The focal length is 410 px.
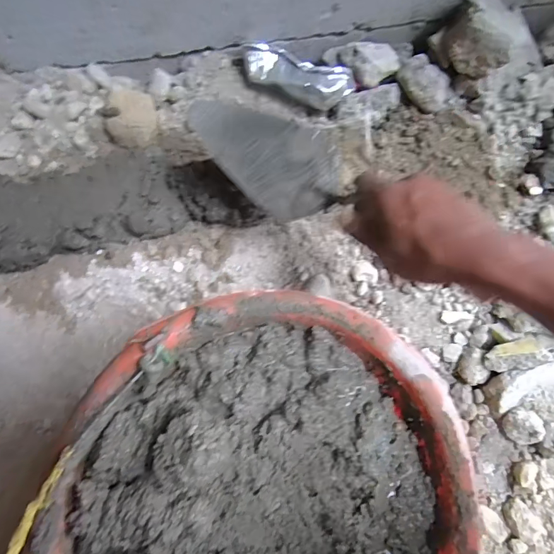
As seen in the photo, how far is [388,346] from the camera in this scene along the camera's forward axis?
1.019ft

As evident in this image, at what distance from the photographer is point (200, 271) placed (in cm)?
48.4

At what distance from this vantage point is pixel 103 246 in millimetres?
473

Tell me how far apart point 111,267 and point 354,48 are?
0.414 meters

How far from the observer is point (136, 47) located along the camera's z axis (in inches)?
19.95

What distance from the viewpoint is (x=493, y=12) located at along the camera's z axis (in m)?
0.481

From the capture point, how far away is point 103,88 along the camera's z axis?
52.2 centimetres

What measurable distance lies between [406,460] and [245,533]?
12.5 cm

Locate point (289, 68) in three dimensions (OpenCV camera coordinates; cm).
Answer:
(1.6, -25.9, 50.3)

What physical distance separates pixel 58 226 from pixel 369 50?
17.41 inches

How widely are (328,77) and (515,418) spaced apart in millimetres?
451

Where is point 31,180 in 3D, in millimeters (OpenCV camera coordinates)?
(-295, -116, 487)

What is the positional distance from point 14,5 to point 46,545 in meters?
0.507

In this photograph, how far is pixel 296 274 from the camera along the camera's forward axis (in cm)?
48.8

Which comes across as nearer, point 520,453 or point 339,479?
point 339,479

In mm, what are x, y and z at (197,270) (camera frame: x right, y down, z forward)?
(-95, -8, 485)

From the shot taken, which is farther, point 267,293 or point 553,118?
point 553,118

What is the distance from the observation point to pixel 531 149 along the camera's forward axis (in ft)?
1.767

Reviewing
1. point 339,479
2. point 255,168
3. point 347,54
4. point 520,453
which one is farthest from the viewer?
point 347,54

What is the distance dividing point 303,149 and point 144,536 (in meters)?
0.340

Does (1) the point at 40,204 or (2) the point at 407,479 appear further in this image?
(1) the point at 40,204

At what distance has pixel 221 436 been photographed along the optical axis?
268 millimetres

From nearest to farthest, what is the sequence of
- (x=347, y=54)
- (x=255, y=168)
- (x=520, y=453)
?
1. (x=255, y=168)
2. (x=520, y=453)
3. (x=347, y=54)
